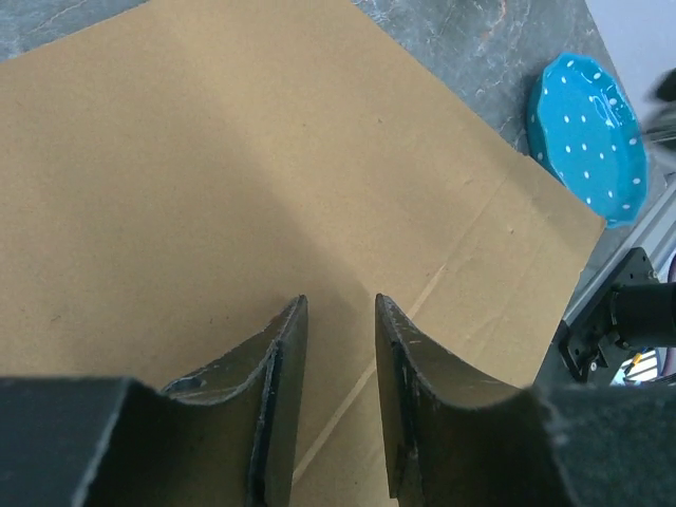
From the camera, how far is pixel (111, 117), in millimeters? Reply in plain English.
The camera is separated from pixel (111, 117) by 164 mm.
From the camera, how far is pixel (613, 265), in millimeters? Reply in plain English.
The camera is separated from pixel (613, 265) by 458 mm.
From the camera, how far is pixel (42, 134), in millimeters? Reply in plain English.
The camera is separated from pixel (42, 134) by 154 mm.
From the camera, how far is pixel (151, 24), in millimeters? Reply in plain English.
The camera is separated from pixel (151, 24) by 185 mm.
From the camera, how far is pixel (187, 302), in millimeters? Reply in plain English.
The camera is separated from pixel (187, 302) by 151 mm.
